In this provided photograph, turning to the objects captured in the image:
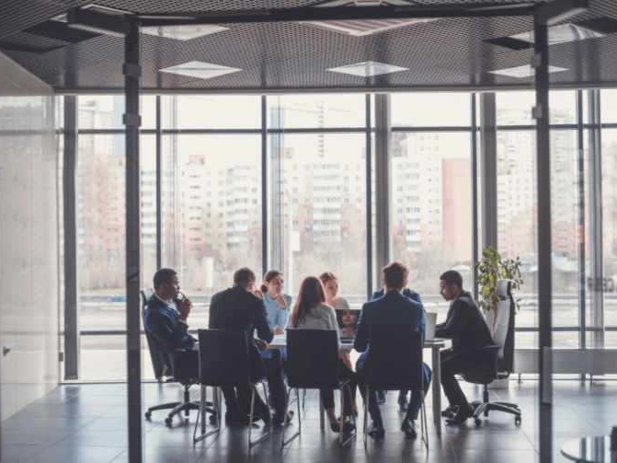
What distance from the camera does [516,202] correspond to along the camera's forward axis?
779 centimetres

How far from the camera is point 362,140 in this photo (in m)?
8.10

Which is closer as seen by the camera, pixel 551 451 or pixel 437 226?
pixel 551 451

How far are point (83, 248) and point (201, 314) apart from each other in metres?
4.65

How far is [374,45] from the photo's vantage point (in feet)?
17.3

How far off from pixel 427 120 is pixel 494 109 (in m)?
0.84

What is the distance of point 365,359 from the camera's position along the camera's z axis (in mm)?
5090

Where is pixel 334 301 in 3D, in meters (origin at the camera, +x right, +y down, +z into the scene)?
(0.27, 0.74, 6.54)

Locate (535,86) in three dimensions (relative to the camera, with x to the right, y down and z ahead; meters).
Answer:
(1.18, -0.75, 3.23)

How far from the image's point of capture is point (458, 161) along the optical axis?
801cm

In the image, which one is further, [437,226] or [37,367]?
[437,226]

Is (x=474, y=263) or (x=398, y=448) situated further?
(x=474, y=263)

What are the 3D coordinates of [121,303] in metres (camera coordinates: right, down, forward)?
(-1.05, 0.40, 3.51)

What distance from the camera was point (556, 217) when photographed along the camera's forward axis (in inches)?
124

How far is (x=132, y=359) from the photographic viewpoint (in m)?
3.44

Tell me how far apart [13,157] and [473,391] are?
16.8 feet

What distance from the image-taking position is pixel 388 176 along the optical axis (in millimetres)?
8000

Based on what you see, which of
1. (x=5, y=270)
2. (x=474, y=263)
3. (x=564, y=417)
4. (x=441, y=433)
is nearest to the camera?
(x=564, y=417)

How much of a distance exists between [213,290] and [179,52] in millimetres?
3575

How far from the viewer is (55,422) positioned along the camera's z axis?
4147 mm

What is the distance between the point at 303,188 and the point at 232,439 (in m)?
3.89

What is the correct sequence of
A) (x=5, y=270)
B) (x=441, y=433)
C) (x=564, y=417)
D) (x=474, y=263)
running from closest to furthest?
(x=564, y=417)
(x=5, y=270)
(x=441, y=433)
(x=474, y=263)

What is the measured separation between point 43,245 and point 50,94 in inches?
63.8
